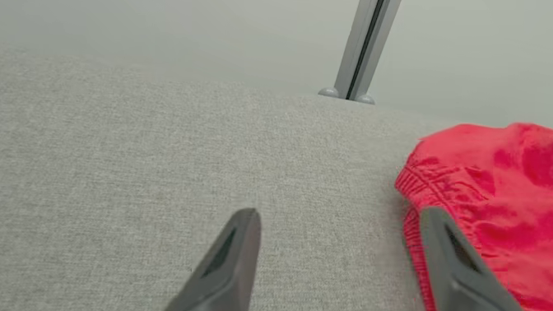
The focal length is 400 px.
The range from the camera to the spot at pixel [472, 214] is 20.6cm.
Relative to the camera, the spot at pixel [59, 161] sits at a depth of 24.0cm.
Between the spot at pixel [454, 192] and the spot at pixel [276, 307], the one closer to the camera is the spot at pixel [276, 307].
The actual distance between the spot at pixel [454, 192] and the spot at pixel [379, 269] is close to 6.1cm.
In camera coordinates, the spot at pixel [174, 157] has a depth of 26.0cm.
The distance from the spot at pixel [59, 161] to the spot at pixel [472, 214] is 22.7cm.
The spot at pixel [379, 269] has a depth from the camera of 20.7cm.
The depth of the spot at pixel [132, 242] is 19.9cm.
